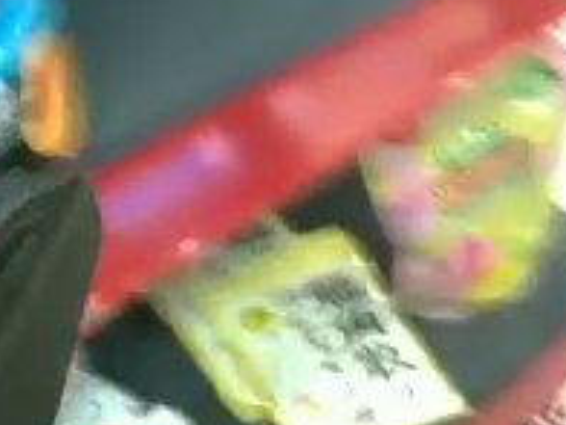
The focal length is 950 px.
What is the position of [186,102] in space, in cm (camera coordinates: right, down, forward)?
(-2.9, -3.4, 30.9)

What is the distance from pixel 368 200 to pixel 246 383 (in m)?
0.201

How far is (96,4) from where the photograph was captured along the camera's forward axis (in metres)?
0.346

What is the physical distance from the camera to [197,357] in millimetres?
728

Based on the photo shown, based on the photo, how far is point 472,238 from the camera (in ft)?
2.261

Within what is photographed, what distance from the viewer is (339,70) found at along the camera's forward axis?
32.9cm

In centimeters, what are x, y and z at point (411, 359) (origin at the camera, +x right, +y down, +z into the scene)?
(9.7, 11.1, 69.9)

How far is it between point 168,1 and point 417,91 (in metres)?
0.094

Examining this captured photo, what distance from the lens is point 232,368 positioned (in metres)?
0.706

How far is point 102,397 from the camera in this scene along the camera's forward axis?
664 millimetres

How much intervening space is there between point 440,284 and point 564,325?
0.364 ft

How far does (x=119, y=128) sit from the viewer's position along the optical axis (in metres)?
0.302

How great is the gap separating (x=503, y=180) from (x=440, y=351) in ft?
0.467

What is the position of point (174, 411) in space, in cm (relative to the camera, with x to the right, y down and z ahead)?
(-7.7, 14.7, 70.1)

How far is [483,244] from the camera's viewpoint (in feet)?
2.287

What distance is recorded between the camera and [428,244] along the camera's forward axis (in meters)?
0.677
